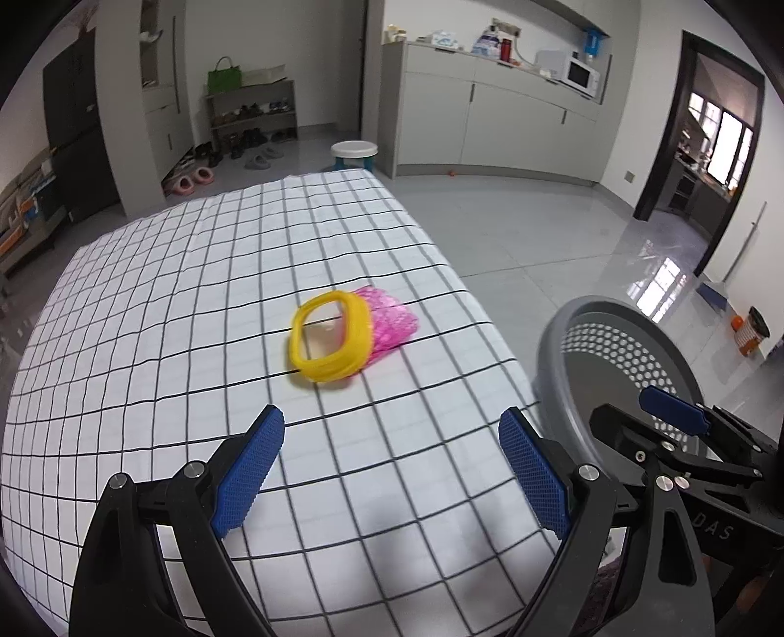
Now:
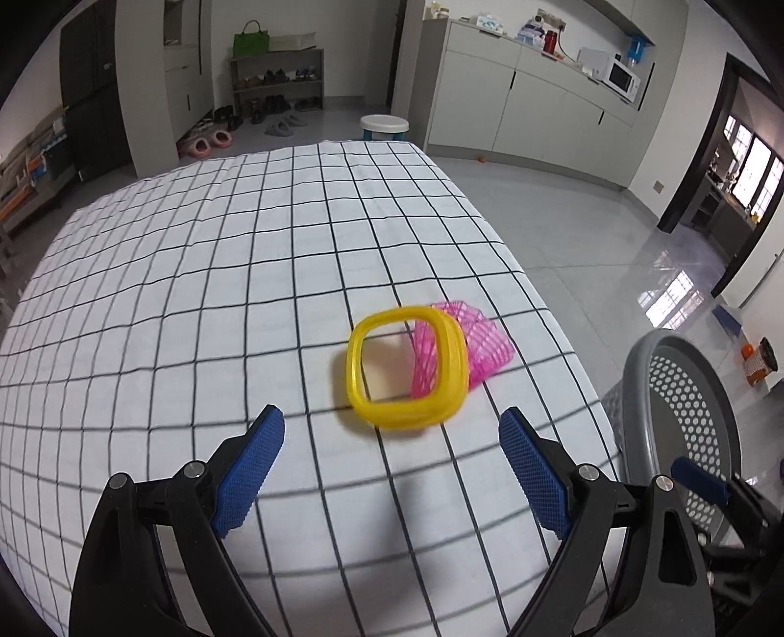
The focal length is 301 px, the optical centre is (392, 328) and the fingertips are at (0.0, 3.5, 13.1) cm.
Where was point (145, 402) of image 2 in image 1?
[152, 383]
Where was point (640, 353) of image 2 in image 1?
[557, 318]
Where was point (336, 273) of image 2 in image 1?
[292, 281]
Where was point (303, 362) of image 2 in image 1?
[266, 343]
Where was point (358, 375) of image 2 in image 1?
[300, 342]
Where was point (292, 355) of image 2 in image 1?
[258, 340]
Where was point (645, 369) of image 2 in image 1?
[559, 332]
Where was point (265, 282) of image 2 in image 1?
[240, 293]
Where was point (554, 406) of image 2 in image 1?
[466, 364]
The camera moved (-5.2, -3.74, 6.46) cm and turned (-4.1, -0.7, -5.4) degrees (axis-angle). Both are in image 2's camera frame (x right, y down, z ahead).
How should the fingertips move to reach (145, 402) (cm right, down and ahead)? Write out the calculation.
Match in image 1: (152, 383)
Lens distortion: too large to triangulate
Estimated depth ≈ 15.3 cm
Right of the camera ≈ -17.3 cm
Down from the camera ≈ 5.2 cm
From the fingertips = (right, down, depth) - fingertips = (-17.3, 5.2, 15.3) - (0.0, 3.5, 13.1) = (-17.3, 1.7, 2.2) cm
If I closed now, would that point be between the fingertips? no
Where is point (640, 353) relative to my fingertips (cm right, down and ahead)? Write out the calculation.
Match in image 1: (557, 318)
Lens distortion: too large to triangulate
Estimated depth ≈ 19.9 cm
Right of the camera ≈ 22.0 cm
Down from the camera ≈ 2.2 cm
From the fingertips = (right, down, depth) - fingertips = (22.0, 2.2, 19.9) - (0.0, 3.5, 13.1) = (22.0, -1.3, 6.8) cm
If I closed now, would that point be between the fingertips? no
